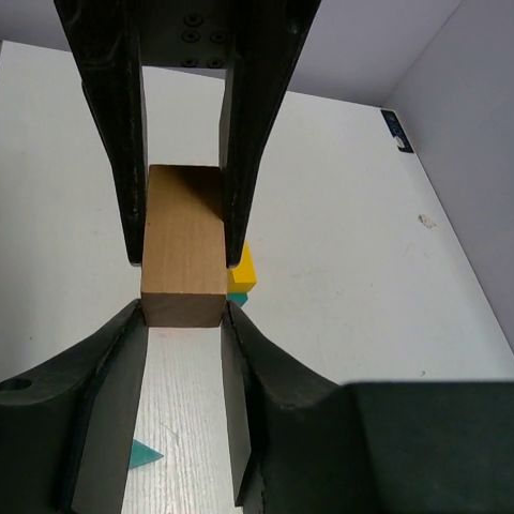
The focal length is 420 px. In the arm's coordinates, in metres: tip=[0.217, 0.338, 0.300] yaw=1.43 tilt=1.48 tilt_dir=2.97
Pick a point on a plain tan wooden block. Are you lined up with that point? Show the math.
Plain tan wooden block: at (183, 259)
Where the gripper would land if lowered vertically: (183, 309)
Error right in the picture: about -0.008 m
Error up in the picture: about 0.002 m
Picture right, in the arm's axes = (cos(yaw), sin(yaw)) = (cos(1.43), sin(1.43)) = (0.140, 0.990)
Picture up, in the arm's axes = (-sin(yaw), cos(yaw)) = (-0.990, 0.140)
Move = error right * picture right + error up * picture up = -0.008 * (0.140, 0.990) + 0.002 * (-0.990, 0.140) = (-0.003, -0.008) m
New position = tip + move = (0.217, 0.338) + (-0.003, -0.008) = (0.214, 0.330) m
Length of the move = sqrt((-0.003)^2 + (-0.008)^2) = 0.009 m
Lined up (within 0.02 m)? 0.009 < 0.02, so yes
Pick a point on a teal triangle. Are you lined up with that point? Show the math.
Teal triangle: at (142, 454)
Where the gripper would land if lowered vertically: (183, 309)
Error right in the picture: about 0.036 m, after correcting for the viewing angle (in raw pixels, the point is left of the landing spot)
Error up in the picture: about -0.005 m
Picture right, in the arm's axes = (cos(yaw), sin(yaw)) = (cos(1.43), sin(1.43)) = (0.140, 0.990)
Picture up, in the arm's axes = (-sin(yaw), cos(yaw)) = (-0.990, 0.140)
Move = error right * picture right + error up * picture up = 0.036 * (0.140, 0.990) + (-0.005) * (-0.990, 0.140) = (0.010, 0.035) m
New position = tip + move = (0.217, 0.338) + (0.010, 0.035) = (0.227, 0.373) m
Length of the move = sqrt(0.010^2 + 0.035^2) = 0.036 m
Lined up (within 0.02 m)? 0.036 >= 0.02, so no
